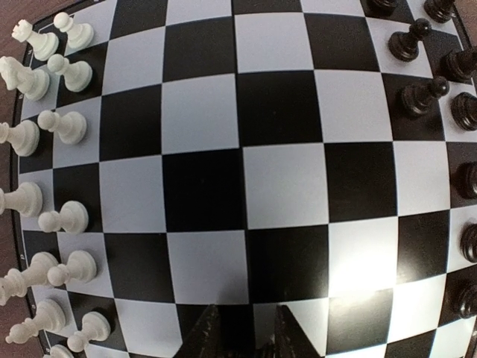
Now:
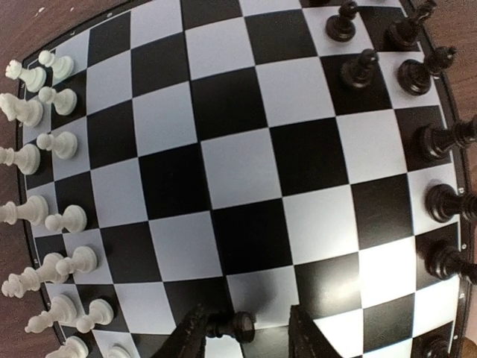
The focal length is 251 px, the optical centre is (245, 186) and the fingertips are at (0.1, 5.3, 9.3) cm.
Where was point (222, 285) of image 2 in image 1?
[246, 314]
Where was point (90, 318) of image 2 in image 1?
[84, 335]
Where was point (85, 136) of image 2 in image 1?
[97, 121]
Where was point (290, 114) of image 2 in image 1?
[347, 131]
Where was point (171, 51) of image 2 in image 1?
[215, 36]
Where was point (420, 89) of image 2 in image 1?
[472, 124]
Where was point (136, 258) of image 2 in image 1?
[145, 273]
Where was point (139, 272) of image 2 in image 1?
[147, 289]
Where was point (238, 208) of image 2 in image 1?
[278, 231]
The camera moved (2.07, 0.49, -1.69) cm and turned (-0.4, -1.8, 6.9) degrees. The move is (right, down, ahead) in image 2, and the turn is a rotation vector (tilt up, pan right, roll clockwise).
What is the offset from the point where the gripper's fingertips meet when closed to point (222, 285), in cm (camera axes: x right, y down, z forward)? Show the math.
In image 1: (246, 314)
Lens distortion: large, but it mostly cancels out here
Corrected for the turn = (246, 314) rotated by (0.4, 1.8, -6.9) degrees = (269, 310)
Disparity in x = 269 - 222 = 47 px
Pixels from centre = 269 - 245 = 24 px
Depth = (focal length * move right - pixels from centre * move ahead) / disparity = (251 * 2.07 - 24 * (-1.69)) / 47 = (519.57 - (-40.56)) / 47 = 560.13 / 47 = 11.9 cm
Right of the camera ≈ -1.2 cm
Down from the camera ≈ 5.0 cm
Offset = (right, down, depth) - fingertips = (-1.2, 5.0, 11.9) - (0.1, 5.3, 9.3) = (-1.3, -0.3, 2.6) cm
Between the fingers? no
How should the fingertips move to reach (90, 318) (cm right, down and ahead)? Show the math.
In image 1: (84, 335)
Lens distortion: too large to triangulate
Depth by eye ≈ 10.4 cm
Right of the camera ≈ -8.3 cm
Down from the camera ≈ 7.0 cm
Offset = (right, down, depth) - fingertips = (-8.3, 7.0, 10.4) - (0.1, 5.3, 9.3) = (-8.4, 1.7, 1.1) cm
Between the fingers? no
